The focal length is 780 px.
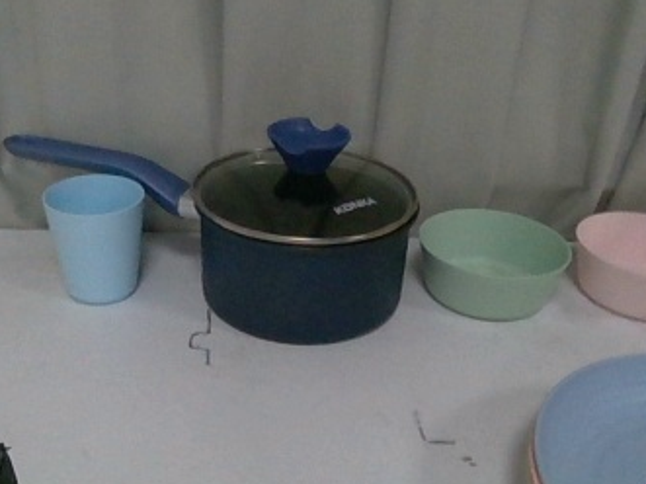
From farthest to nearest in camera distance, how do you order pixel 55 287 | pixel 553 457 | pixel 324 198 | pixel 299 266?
pixel 55 287 → pixel 324 198 → pixel 299 266 → pixel 553 457

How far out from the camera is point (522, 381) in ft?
1.814

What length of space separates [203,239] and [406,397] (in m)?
0.188

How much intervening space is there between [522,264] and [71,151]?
15.39 inches

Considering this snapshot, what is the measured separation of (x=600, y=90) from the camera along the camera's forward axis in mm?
662

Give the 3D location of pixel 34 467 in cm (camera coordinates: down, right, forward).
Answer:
(13.4, -17.2, 44.2)

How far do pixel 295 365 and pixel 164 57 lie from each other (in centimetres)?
26.5

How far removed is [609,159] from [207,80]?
34.6 centimetres

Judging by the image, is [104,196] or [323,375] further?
[104,196]

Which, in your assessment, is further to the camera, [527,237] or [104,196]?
[527,237]

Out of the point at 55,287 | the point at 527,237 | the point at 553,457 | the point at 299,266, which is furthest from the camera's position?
the point at 527,237

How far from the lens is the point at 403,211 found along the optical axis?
1.874 feet

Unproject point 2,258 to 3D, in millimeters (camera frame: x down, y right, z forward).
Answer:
(14, -282, 664)

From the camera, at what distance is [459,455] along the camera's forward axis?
478 millimetres

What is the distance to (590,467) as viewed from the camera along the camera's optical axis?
1.497 feet

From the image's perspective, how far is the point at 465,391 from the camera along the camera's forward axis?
53.9 centimetres

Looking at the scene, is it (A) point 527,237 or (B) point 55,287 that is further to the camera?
(A) point 527,237

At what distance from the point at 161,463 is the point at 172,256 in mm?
266

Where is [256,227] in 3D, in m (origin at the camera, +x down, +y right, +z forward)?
(-0.010, -0.046, 0.537)

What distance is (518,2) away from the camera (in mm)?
605

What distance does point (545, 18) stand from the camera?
62.8cm

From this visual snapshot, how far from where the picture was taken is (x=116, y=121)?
640mm

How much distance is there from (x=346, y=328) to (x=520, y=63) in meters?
0.255
